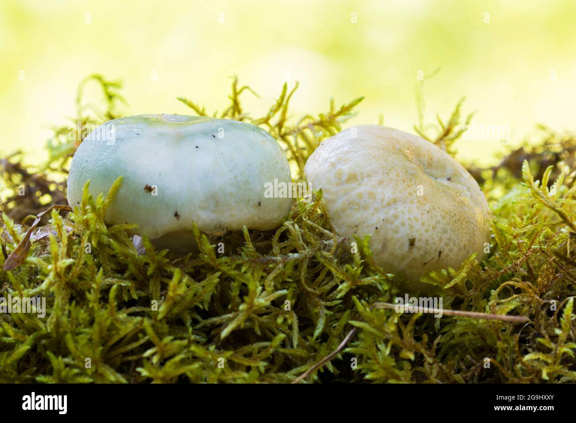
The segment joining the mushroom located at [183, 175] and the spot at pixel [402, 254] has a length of 7.3 cm.
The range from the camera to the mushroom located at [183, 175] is 20.1 cm.
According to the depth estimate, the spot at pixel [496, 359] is 20.8 cm from the camera.
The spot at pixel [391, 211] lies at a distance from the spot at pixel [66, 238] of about 9.9 cm.
